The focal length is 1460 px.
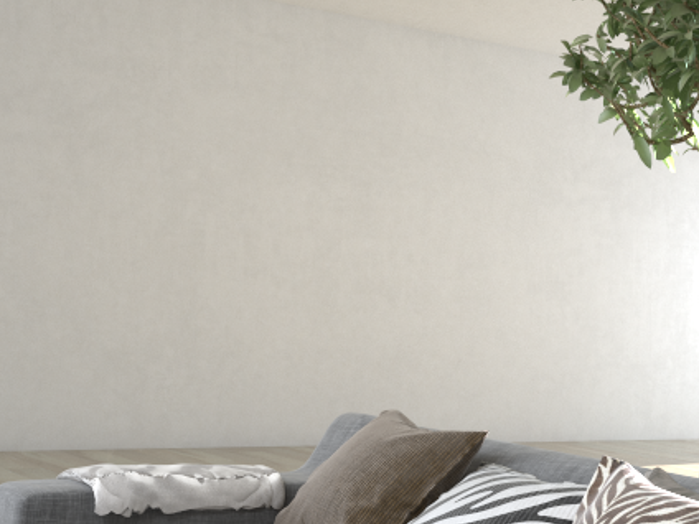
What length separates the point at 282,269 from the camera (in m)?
9.39

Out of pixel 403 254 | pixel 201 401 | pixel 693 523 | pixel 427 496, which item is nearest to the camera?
pixel 693 523

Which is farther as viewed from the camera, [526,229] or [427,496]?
[526,229]

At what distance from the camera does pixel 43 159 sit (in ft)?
28.4

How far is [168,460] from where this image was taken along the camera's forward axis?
27.6 feet

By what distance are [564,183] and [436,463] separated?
7.63m

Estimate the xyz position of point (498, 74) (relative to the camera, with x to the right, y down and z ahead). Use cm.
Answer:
(103, -130, 1017)

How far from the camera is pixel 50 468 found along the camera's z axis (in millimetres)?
7853

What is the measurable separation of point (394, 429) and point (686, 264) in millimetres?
8233

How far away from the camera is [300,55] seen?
9.44m

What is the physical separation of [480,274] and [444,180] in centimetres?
70

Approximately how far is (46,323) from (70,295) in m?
0.20

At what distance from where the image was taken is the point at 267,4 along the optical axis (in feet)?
30.6

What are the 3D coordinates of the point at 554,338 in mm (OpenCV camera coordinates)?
(1465, 549, 10430)

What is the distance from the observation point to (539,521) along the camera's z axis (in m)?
2.59

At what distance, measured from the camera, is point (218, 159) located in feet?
30.1

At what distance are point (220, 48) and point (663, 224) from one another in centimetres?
372

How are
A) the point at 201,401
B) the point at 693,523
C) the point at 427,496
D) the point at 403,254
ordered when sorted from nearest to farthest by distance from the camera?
1. the point at 693,523
2. the point at 427,496
3. the point at 201,401
4. the point at 403,254

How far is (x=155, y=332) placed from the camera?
8990 millimetres

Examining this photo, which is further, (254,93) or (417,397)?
(417,397)

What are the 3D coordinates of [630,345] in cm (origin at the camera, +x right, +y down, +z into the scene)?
(209, 62, 1077)

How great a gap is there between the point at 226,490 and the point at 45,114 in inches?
223

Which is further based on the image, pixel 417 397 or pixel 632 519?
pixel 417 397
